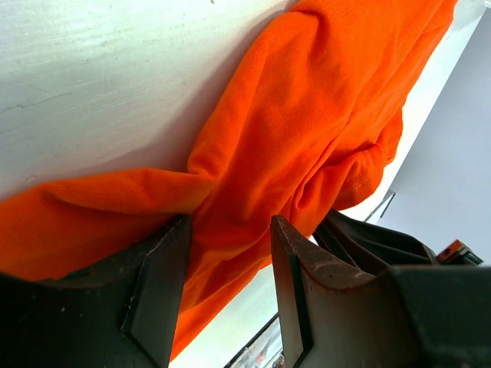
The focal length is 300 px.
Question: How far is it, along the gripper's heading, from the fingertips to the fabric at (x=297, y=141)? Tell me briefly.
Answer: Estimated 2.8 centimeters.

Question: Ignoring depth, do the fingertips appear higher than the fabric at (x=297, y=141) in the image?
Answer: No.

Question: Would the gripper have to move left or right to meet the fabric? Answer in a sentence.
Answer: I'm going with right.

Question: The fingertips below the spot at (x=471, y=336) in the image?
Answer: No.

